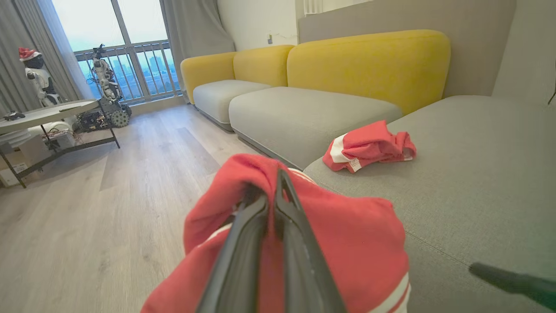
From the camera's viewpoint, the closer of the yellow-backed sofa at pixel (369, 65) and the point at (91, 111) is the yellow-backed sofa at pixel (369, 65).
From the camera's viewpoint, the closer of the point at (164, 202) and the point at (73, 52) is the point at (164, 202).
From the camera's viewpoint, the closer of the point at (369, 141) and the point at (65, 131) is the point at (369, 141).
